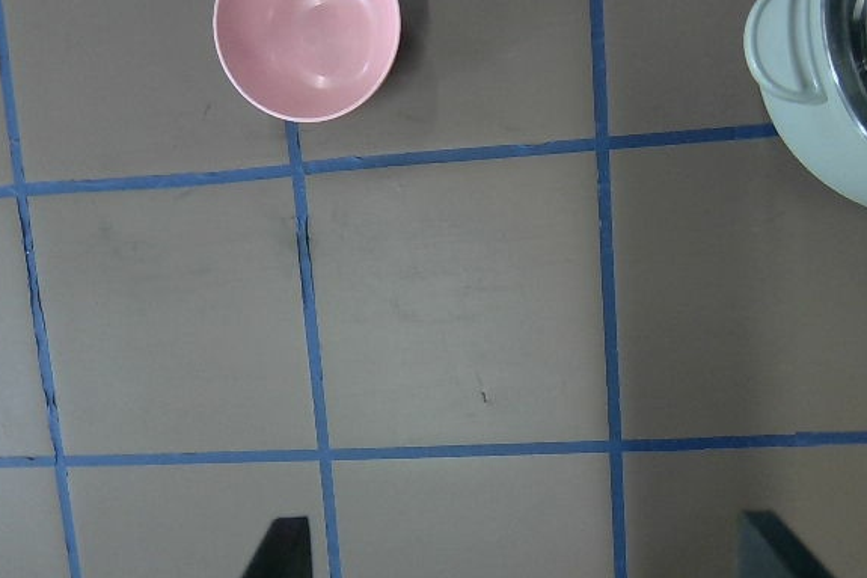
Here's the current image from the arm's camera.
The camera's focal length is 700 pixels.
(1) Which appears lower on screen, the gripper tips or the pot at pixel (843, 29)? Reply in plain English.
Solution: The gripper tips are lower in the picture.
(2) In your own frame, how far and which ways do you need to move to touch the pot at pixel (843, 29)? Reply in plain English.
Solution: 19.6 centimeters right, 17.1 centimeters up and 23.9 centimeters forward from the fingertips.
